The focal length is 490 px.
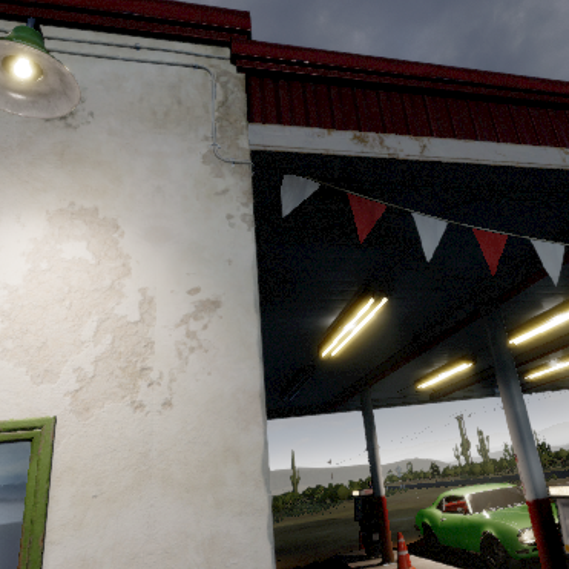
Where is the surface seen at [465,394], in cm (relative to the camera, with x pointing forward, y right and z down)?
(1665, 639, 386)

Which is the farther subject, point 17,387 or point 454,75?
point 454,75

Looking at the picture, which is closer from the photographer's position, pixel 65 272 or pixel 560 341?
pixel 65 272

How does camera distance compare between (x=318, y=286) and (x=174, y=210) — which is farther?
(x=318, y=286)

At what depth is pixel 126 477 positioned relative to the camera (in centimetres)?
223

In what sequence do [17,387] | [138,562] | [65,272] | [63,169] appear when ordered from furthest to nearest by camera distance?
[63,169], [65,272], [17,387], [138,562]

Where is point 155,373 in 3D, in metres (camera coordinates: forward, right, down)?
(2.40, -0.58, 0.41)

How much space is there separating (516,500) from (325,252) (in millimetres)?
8863

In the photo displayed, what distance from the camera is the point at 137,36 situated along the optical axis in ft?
10.3

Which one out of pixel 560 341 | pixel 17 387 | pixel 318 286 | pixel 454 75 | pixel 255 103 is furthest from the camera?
pixel 560 341

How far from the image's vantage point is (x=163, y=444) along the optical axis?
7.53 ft

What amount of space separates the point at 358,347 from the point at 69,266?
282 inches

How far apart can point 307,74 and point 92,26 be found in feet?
4.27

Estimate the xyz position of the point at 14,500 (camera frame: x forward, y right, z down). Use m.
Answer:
(2.19, -1.07, 0.87)

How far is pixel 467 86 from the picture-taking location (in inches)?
134

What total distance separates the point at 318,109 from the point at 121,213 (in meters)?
1.41

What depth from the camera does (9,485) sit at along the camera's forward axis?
7.26ft

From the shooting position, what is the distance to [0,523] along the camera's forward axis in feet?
7.09

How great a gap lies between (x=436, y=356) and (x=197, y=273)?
9101 millimetres

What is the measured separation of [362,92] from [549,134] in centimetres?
150

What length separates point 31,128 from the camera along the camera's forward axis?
9.15ft

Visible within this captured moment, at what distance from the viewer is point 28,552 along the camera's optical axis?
2066mm

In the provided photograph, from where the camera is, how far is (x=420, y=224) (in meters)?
3.40
